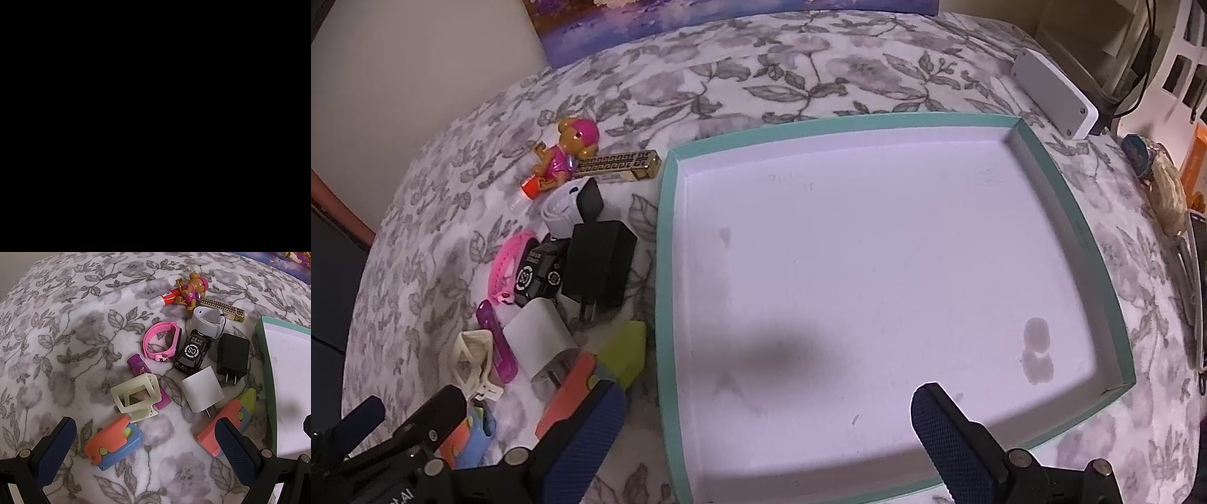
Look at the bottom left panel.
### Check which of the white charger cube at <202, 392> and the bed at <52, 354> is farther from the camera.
The bed lies farther out.

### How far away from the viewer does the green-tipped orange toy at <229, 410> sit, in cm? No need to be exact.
It's 18 centimeters away.

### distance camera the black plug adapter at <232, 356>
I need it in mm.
That's 193 millimeters.

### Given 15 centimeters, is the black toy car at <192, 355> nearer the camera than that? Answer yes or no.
No.

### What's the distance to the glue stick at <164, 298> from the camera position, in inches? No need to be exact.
Depth: 10 inches.

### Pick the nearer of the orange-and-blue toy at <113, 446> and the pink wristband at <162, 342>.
The orange-and-blue toy.

